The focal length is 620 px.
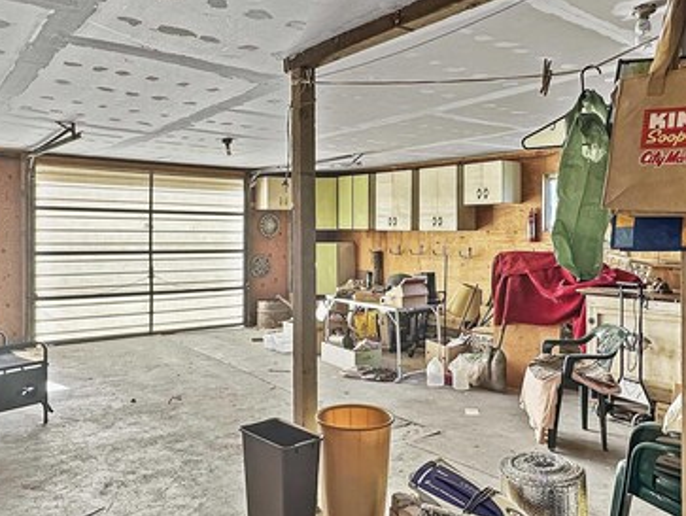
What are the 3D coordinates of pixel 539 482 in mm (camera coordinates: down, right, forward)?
(723, 630, 1958)

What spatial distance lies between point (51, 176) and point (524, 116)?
215 inches

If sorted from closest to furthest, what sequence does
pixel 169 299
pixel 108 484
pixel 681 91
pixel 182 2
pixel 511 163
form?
pixel 681 91 → pixel 182 2 → pixel 108 484 → pixel 511 163 → pixel 169 299

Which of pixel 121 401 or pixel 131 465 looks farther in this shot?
pixel 121 401

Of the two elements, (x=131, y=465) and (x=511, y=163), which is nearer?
(x=131, y=465)

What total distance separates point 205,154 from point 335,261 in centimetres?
263

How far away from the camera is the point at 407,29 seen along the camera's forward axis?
2762 mm

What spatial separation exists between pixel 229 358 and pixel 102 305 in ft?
6.95

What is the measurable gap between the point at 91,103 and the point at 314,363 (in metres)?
2.75

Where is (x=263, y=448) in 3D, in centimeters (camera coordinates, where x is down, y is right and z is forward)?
(87, -36, 277)

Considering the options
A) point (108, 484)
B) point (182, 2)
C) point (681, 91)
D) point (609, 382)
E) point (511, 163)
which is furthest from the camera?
point (511, 163)

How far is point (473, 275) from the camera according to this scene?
770 centimetres

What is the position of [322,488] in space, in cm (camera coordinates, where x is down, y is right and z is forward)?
(113, -10, 297)

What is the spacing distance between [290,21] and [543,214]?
4.69m

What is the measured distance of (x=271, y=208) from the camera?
8.98 meters

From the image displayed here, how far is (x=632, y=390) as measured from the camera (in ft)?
14.8

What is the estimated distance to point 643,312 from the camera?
15.0 feet

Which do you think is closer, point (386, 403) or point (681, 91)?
point (681, 91)

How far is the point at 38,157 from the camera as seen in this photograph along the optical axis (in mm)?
7200

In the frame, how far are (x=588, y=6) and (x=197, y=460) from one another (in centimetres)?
318

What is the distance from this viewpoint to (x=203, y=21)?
2918 millimetres

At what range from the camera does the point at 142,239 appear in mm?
8093

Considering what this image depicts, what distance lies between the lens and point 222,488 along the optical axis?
332cm
